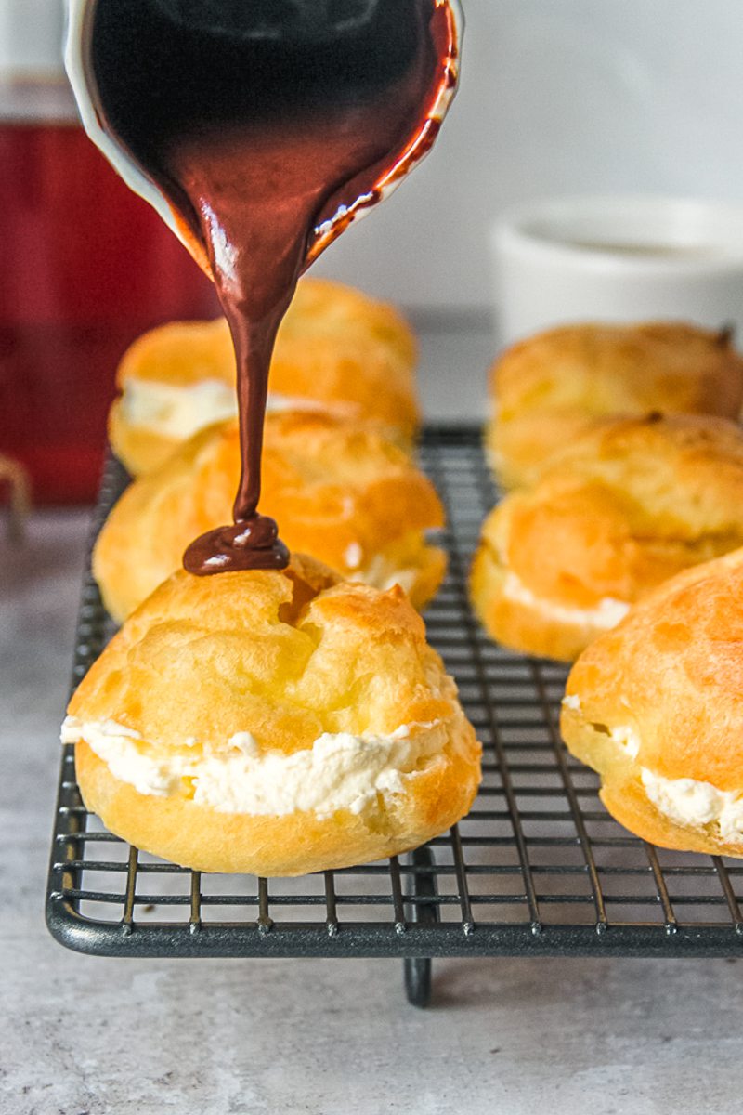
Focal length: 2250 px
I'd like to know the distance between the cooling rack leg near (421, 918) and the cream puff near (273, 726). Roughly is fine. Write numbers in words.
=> two inches
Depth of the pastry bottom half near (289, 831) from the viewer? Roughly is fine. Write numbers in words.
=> sixteen inches
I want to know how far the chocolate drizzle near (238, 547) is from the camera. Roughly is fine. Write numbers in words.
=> seventeen inches
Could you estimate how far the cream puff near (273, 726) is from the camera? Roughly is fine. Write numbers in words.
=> sixteen inches
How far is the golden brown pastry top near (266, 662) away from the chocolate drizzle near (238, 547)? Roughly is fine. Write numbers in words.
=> one inch
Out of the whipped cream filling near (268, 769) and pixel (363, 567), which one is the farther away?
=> pixel (363, 567)
